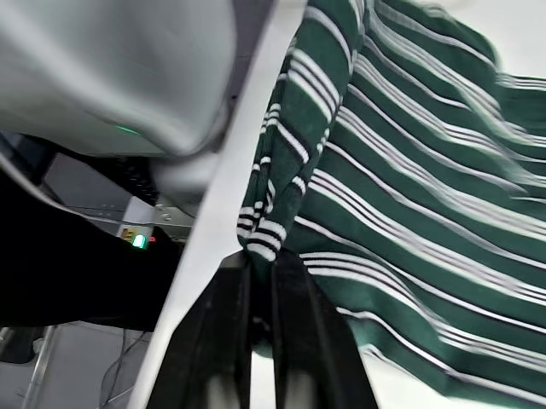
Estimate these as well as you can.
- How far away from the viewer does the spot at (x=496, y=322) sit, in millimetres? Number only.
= 142
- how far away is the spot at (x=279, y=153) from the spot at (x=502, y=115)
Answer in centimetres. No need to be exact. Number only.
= 20
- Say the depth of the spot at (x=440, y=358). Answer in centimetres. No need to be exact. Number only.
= 14
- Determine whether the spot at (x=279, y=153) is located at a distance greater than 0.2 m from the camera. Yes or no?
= No.
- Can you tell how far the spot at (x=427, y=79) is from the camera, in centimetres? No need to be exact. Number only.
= 20
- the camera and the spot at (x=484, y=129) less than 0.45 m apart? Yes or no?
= Yes.
